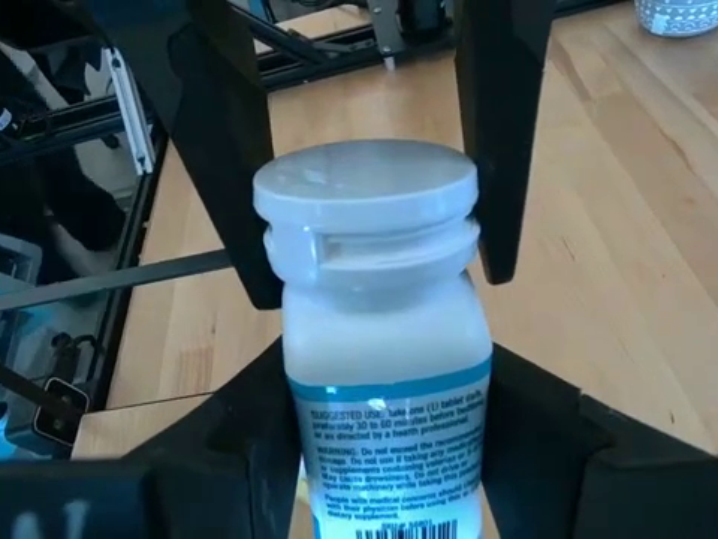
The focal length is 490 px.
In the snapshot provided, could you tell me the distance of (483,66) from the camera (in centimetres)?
7.8

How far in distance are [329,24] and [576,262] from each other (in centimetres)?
50.9

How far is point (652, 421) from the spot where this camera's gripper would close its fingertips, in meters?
0.273

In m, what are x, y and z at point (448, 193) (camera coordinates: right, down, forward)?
(0.013, -0.011, 0.072)

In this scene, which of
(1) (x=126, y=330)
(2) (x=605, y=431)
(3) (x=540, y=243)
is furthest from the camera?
(1) (x=126, y=330)

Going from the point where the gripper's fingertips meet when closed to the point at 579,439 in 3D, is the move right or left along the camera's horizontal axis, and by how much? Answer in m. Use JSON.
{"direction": "right", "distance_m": 0.021}

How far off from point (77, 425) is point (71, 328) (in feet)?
0.434

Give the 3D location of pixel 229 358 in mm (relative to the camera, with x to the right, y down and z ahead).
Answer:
(-108, 74, 400)

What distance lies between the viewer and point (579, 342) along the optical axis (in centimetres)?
34.4

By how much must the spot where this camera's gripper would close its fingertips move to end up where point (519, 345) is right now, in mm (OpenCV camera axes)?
(109, 37, 243)

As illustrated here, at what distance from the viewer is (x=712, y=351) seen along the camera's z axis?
1.054ft

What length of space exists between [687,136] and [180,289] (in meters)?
0.484

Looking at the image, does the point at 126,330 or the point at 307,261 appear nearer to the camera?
the point at 307,261

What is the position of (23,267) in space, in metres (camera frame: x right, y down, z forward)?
(-0.702, -0.005, 0.977)

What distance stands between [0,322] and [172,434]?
1.023 meters

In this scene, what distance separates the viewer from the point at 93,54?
77.18 inches

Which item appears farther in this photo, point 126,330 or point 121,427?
point 126,330

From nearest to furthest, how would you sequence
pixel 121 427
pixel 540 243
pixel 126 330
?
pixel 121 427 < pixel 540 243 < pixel 126 330

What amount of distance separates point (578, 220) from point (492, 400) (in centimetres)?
36.1

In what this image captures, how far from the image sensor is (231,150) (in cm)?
8.7

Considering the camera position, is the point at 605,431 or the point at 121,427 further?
the point at 121,427

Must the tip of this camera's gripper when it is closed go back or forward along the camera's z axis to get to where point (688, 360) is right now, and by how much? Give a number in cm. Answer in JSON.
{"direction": "forward", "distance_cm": 21.2}

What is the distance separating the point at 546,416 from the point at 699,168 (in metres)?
0.441

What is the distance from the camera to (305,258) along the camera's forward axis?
75 millimetres

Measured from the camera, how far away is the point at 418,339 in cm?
7.6

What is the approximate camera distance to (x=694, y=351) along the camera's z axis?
324 millimetres

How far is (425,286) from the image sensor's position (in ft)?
0.251
